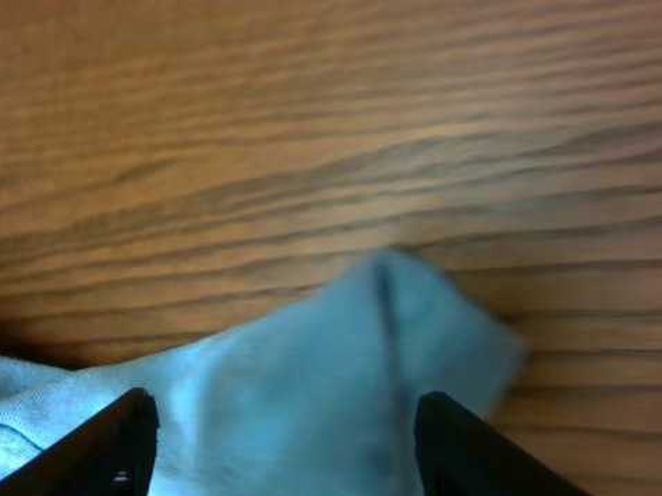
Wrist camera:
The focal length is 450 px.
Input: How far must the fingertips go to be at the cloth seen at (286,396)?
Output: About 3.2 cm.
